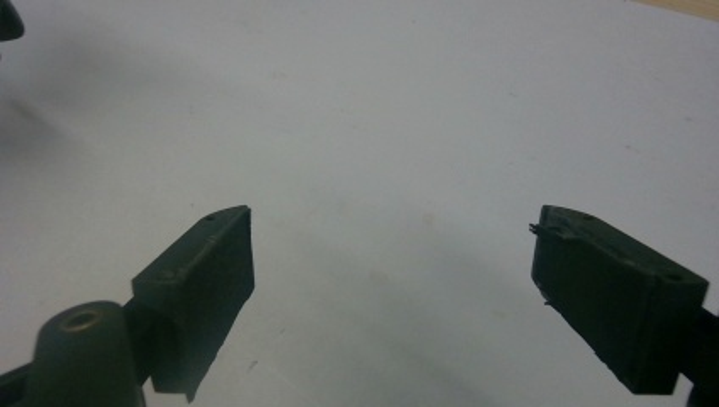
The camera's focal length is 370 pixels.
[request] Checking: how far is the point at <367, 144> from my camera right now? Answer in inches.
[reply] ~8.9 in
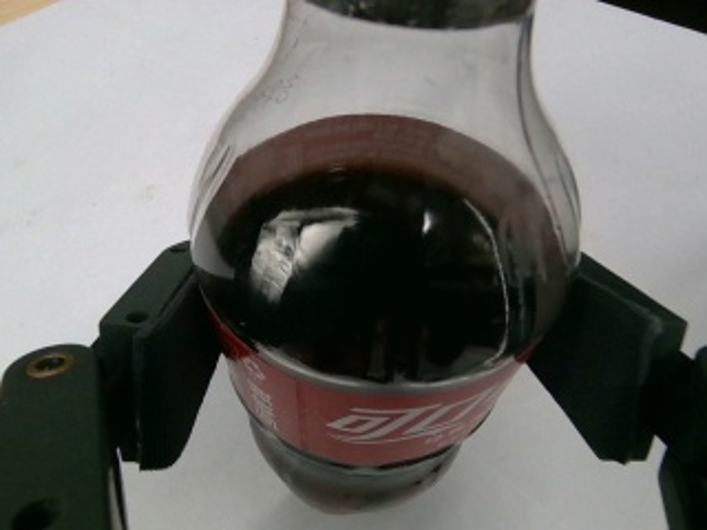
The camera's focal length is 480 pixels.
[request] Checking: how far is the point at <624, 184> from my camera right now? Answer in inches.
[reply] ~11.2 in
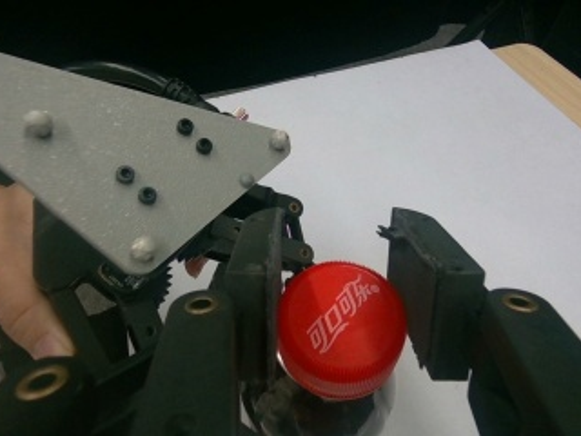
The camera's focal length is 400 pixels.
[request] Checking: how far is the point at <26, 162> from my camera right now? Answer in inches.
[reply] ~3.7 in
